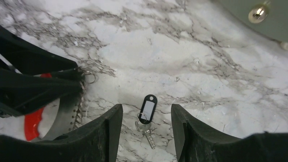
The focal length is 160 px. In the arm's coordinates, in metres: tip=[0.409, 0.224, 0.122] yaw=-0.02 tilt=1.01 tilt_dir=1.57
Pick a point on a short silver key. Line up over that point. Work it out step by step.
Short silver key: pixel (148, 136)
Spot straight below the gripper: (151, 107)
Gap right in the image ≈ -0.004 m
Gap up in the image ≈ -0.045 m
Image right, in the arm's axes = (cos(yaw), sin(yaw)) = (cos(-0.02), sin(-0.02)) = (1.000, -0.020)
Image up, in the arm's axes = (-sin(yaw), cos(yaw)) = (0.020, 1.000)
Move = gap right × image right + gap up × image up = -0.004 × (1.000, -0.020) + (-0.045) × (0.020, 1.000) = (-0.005, -0.045) m
New position = tip + move = (0.409, 0.224) + (-0.005, -0.045) = (0.404, 0.179) m
Length of the move = √((-0.005)² + (-0.045)²) = 0.045 m
Lined up to begin with (within 0.02 m)? 0.045 ≥ 0.02, so no
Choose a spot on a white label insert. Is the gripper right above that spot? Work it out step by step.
White label insert: pixel (147, 107)
Spot straight below the gripper: (151, 107)
Gap right in the image ≈ -0.006 m
Gap up in the image ≈ 0.000 m
Image right, in the arm's axes = (cos(yaw), sin(yaw)) = (cos(-0.02), sin(-0.02)) = (1.000, -0.020)
Image up, in the arm's axes = (-sin(yaw), cos(yaw)) = (0.020, 1.000)
Move = gap right × image right + gap up × image up = -0.006 × (1.000, -0.020) + 0.000 × (0.020, 1.000) = (-0.006, 0.000) m
New position = tip + move = (0.409, 0.224) + (-0.006, 0.000) = (0.403, 0.224) m
Length of the move = √((-0.006)² + 0.000²) = 0.006 m
Lined up (within 0.02 m)? 0.006 < 0.02, so yes
